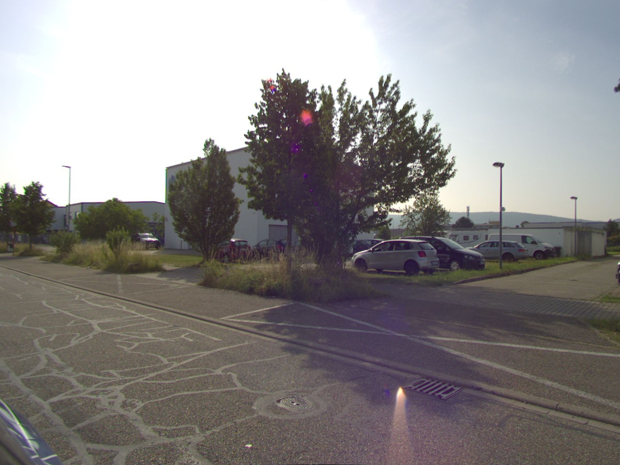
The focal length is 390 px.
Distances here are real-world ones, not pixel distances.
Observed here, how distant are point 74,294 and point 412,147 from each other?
37.0 ft

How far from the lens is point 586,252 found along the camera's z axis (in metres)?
34.4

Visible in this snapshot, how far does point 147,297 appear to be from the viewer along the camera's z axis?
11.0 metres

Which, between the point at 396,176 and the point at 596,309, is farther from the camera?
the point at 396,176

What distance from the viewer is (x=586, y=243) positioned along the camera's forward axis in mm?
34400

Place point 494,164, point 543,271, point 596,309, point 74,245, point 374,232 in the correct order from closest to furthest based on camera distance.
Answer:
point 596,309 → point 374,232 → point 494,164 → point 543,271 → point 74,245

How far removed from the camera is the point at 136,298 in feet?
35.2

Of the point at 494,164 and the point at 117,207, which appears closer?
the point at 494,164

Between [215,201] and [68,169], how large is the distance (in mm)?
26080

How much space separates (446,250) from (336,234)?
5.48 meters

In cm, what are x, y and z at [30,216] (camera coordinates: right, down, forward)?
(-2283, -133, 3258)

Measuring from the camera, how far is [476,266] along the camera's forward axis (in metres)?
16.6

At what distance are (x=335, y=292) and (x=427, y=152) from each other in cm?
626

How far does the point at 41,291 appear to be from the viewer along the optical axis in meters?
12.7

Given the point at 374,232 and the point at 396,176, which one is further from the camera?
the point at 374,232

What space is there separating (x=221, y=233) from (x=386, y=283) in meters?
11.7

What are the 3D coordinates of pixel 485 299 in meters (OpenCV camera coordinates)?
(4.33, 1.60, 9.38)

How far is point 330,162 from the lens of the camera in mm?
10873

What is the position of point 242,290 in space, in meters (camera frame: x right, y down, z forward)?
(-1.91, 1.61, 11.16)

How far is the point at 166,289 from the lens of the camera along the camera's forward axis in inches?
494

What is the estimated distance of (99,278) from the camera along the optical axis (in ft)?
54.0

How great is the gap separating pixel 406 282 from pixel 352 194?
354 centimetres

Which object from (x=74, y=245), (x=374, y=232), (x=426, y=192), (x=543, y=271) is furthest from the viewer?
(x=74, y=245)
